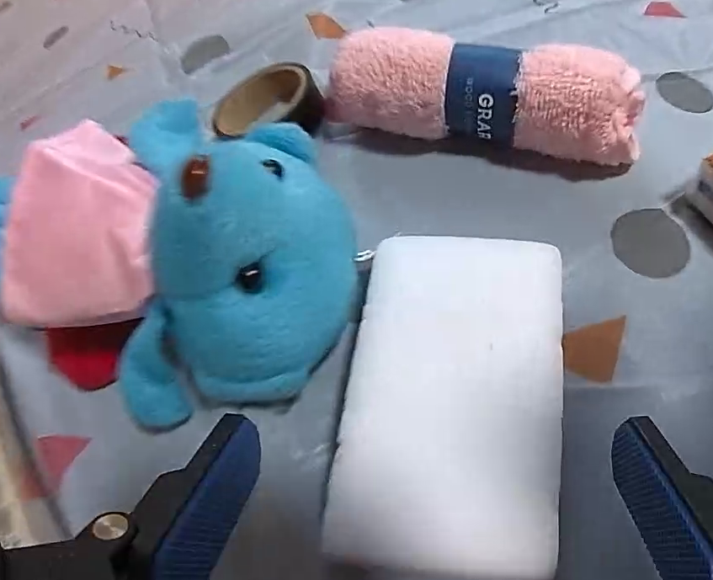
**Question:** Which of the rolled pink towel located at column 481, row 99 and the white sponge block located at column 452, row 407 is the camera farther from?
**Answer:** The rolled pink towel.

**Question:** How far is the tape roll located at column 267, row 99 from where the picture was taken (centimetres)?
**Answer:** 21.9 cm.

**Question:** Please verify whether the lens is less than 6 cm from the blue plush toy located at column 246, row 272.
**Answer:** No.

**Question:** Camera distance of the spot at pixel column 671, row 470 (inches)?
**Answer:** 3.1 in.

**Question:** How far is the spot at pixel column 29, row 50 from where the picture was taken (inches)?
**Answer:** 14.9 in.

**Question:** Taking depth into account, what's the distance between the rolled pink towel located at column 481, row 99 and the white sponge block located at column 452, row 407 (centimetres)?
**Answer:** 11.0 cm.

